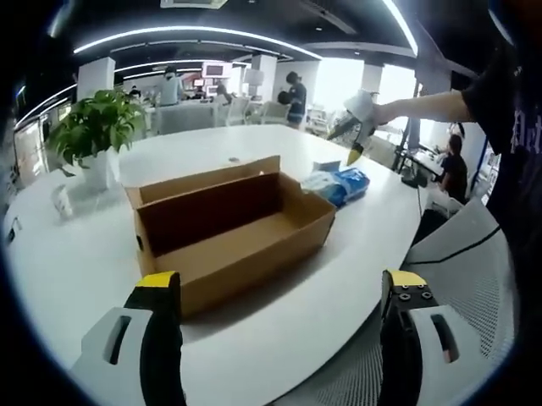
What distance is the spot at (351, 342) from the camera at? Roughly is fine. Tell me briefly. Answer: 17 cm from the camera.
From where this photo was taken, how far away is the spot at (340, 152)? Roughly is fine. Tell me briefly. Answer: 91 cm.
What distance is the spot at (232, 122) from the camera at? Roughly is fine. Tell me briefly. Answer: Looks like 263 cm.
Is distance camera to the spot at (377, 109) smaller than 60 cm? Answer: Yes
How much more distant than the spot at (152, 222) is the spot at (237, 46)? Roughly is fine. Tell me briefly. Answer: Just about 390 cm.
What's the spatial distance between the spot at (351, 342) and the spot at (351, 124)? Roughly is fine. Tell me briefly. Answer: Straight line: 50 cm.
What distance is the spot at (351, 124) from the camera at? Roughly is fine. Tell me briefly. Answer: 45 cm.
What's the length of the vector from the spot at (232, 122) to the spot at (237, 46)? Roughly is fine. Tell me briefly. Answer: 396 cm
